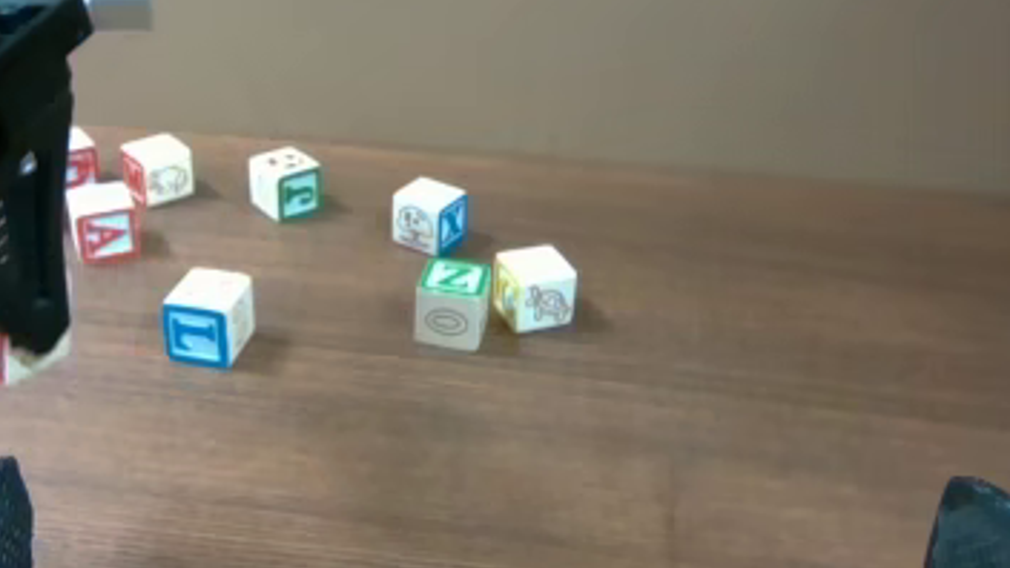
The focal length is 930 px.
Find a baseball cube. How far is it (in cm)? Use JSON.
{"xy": [537, 282], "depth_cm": 44.2}
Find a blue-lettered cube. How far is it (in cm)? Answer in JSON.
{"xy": [428, 207], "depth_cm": 50.6}
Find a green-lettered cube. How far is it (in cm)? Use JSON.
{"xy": [454, 282], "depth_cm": 43.3}
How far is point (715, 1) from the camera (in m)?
0.592
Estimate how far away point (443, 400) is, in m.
0.404
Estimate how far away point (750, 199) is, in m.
0.603
